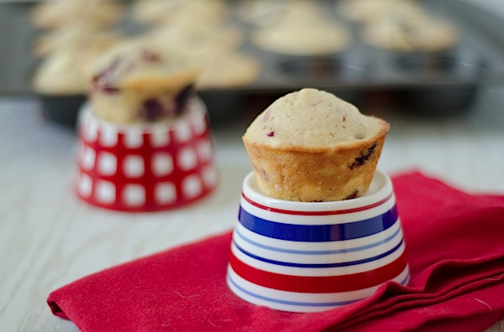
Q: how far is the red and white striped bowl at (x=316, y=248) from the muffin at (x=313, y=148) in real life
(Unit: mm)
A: 47
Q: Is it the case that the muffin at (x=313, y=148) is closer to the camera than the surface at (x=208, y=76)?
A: Yes
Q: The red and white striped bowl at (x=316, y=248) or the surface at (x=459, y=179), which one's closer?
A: red and white striped bowl at (x=316, y=248)
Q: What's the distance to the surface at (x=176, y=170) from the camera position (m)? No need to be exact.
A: 0.69
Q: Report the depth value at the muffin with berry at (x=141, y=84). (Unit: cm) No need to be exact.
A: 66
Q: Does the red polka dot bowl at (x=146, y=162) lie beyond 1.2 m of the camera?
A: No
